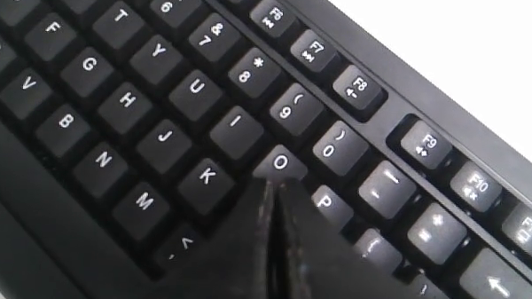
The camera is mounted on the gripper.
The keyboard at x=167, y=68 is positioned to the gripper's left.
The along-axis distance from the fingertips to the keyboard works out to 5 centimeters.
